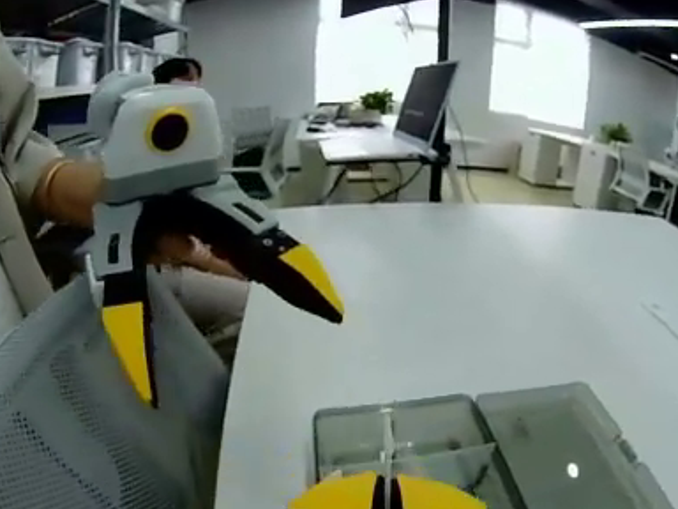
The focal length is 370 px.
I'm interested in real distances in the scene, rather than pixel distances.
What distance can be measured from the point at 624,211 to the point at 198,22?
549.3cm

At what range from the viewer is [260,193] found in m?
2.46

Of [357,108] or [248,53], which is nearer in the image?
[357,108]

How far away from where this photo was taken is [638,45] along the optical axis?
368.8 cm

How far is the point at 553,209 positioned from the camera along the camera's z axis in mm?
846

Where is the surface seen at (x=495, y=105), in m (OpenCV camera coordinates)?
(1.997, -2.071, 4.416)

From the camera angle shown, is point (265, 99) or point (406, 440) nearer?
point (406, 440)

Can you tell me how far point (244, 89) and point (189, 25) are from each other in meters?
1.30

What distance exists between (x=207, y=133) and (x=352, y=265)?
1.213 feet

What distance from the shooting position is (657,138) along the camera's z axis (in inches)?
164.53

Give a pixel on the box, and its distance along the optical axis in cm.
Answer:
(493, 451), 20.4 cm

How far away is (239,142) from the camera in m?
4.03

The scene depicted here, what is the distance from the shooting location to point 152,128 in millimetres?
182

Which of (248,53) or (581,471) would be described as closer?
(581,471)

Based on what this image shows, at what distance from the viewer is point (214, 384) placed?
33.2 cm

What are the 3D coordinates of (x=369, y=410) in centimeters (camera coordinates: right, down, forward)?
(2.0, 10.8, 24.2)

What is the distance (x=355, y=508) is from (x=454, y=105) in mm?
5056

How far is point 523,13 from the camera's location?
3.93 meters
